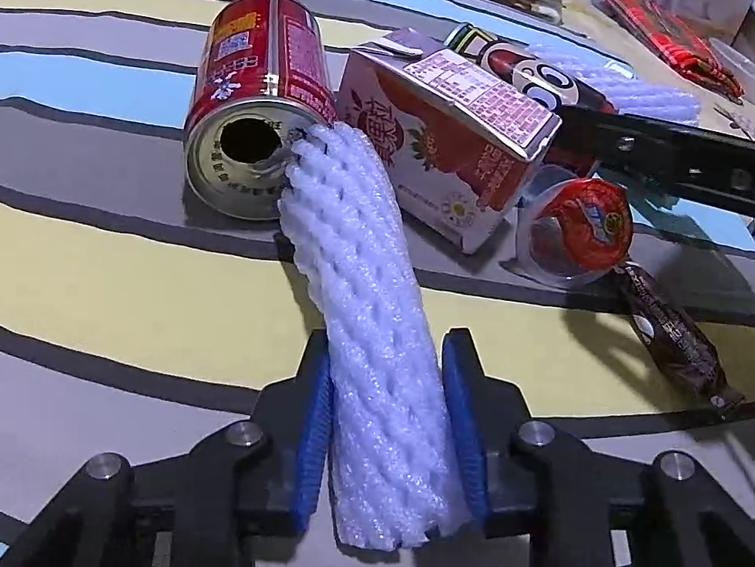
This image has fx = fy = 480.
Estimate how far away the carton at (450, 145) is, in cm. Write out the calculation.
True size ~ 7.1 cm
Opposite edges: (342, 76), (521, 190)
Size in pixels = sqrt((521 - 342)**2 + (190 - 76)**2) = 212 px
Distance from the camera = focal length * true size / size in pixels = 480 * 7.1 / 212 = 16.1 cm
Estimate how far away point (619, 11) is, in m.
0.92
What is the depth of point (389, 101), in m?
0.15
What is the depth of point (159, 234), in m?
0.14
